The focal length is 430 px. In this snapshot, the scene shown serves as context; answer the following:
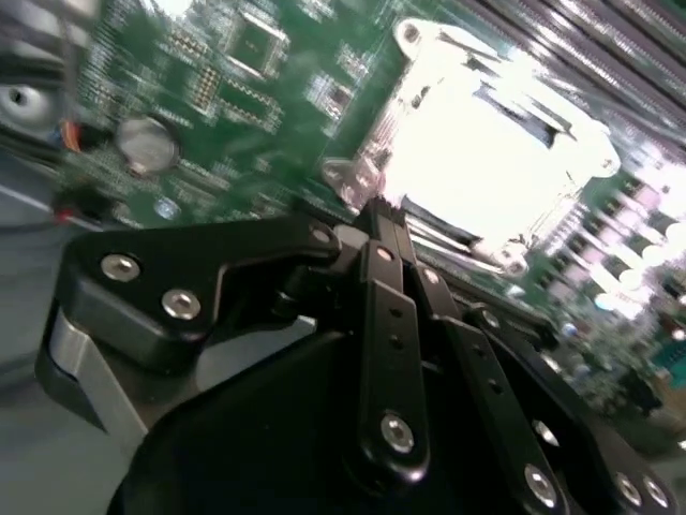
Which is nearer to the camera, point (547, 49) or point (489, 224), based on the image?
point (547, 49)

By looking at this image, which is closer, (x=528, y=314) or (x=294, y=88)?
(x=294, y=88)

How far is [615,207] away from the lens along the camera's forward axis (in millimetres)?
177

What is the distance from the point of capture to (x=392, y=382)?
7.4cm

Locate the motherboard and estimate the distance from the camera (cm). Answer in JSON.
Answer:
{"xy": [248, 87], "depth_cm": 15.2}

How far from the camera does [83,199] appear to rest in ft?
0.52

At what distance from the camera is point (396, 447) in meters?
0.06

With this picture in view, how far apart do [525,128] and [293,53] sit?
0.09 meters

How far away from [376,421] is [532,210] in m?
0.14

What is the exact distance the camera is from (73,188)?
0.16 m

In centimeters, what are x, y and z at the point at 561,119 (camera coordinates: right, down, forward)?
(8.3, -5.0, 15.8)

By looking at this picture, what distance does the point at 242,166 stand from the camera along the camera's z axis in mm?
167

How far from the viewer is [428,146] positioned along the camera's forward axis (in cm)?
15.7

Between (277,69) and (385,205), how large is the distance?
0.202 ft

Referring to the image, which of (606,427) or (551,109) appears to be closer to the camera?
(606,427)

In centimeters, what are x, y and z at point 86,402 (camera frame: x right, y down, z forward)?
(-4.7, 2.7, 7.7)

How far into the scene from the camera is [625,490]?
0.08 m

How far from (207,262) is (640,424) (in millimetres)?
241
